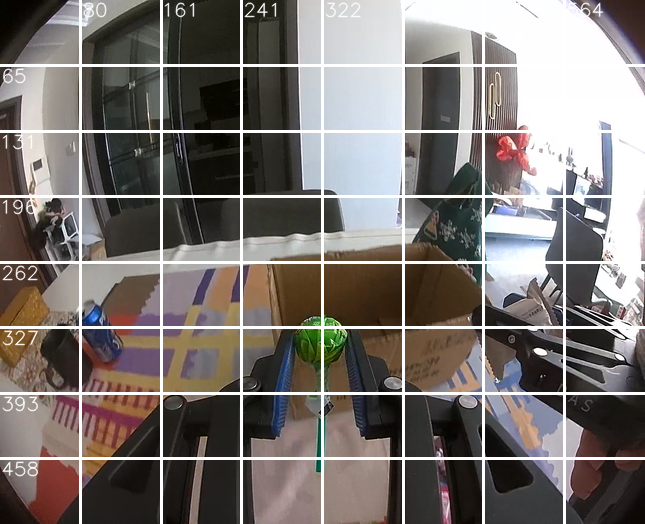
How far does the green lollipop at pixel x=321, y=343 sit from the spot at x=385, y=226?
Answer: 1.54 meters
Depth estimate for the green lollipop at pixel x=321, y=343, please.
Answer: 0.11 meters
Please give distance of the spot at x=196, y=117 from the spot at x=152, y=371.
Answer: 3.53 meters
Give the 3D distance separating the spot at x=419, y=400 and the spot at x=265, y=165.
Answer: 1.63 meters
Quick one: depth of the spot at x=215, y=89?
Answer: 2.40 meters
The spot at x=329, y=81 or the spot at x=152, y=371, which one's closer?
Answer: the spot at x=152, y=371
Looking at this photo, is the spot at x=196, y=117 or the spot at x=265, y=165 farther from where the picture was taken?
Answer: the spot at x=196, y=117
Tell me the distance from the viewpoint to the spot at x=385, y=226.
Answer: 1.55 meters
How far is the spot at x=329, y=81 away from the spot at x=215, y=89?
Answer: 2.48 meters
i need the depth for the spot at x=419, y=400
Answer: 0.06 meters
